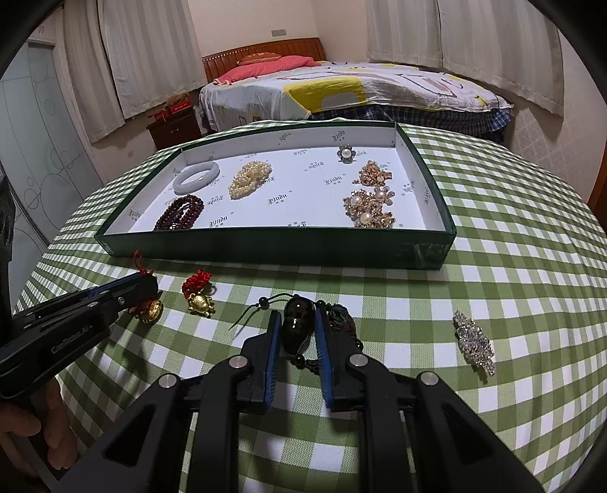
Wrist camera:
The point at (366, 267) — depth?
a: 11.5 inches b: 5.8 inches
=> b
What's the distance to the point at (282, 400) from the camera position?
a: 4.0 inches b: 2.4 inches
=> a
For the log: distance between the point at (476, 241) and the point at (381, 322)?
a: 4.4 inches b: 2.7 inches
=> a
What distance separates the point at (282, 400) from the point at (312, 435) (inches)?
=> 1.0 inches
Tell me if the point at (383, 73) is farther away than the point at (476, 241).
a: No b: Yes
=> b
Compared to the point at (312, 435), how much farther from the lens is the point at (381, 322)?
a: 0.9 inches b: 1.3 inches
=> b
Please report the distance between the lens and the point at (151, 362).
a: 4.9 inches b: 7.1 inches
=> a
